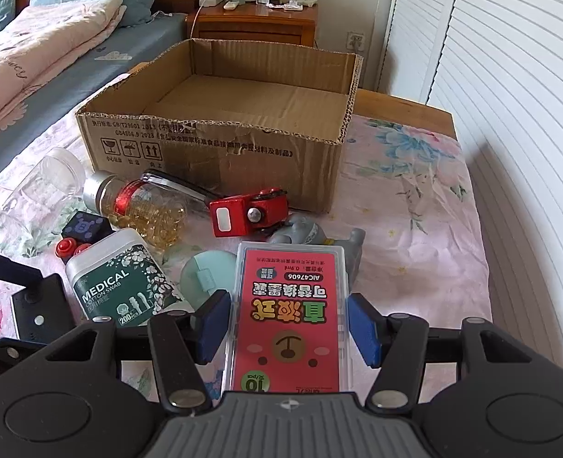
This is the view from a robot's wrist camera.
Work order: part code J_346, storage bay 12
Estimate the distance from the camera to the point at x=289, y=314. Roughly is fine. Answer in a sentence. Answer: The z-distance from the camera to the point at x=289, y=314 is 14 centimetres.
Any idea how far the point at x=289, y=314 is from pixel x=536, y=190? Roughly is fine. Answer in a sentence. Answer: The point at x=289, y=314 and pixel x=536, y=190 sit about 41 centimetres from each other.
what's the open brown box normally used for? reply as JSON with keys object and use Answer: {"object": "open brown box", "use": "storing or carrying items"}
I want to know how far pixel x=536, y=190 is from the camera. Roughly is fine. Tell me briefly. Answer: The camera sees pixel x=536, y=190 at a depth of 36 centimetres.
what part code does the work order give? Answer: The part code is J_346.
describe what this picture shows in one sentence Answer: A black gripper holds a clear container with a red label over a table with a floral-patterned cover, with an open brown box and a pile of assorted small items behind it.
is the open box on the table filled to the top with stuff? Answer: No, the open box looks empty.
Would you say the floral cloth at x=415, y=199 lies more than 10 centimetres from where the camera is? Answer: Yes.
